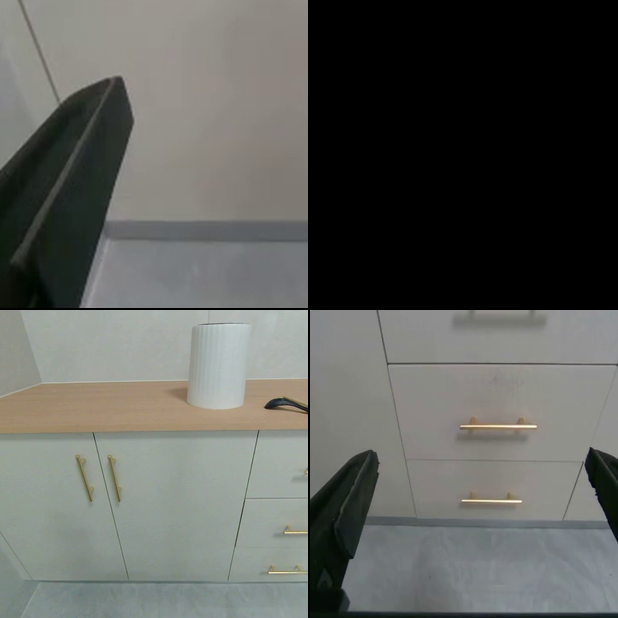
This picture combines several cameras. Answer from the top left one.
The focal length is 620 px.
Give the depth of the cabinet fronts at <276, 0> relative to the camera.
The estimated depth of the cabinet fronts at <276, 0> from the camera is 58.8 centimetres.

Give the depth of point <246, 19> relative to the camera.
The estimated depth of point <246, 19> from the camera is 61.1 centimetres.

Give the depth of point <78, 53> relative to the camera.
The estimated depth of point <78, 53> from the camera is 68.8 centimetres.

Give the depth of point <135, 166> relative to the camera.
The estimated depth of point <135, 166> from the camera is 80.0 centimetres.

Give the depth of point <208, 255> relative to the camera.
The estimated depth of point <208, 255> from the camera is 93.1 centimetres.

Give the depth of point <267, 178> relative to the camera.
The estimated depth of point <267, 178> from the camera is 77.1 centimetres.

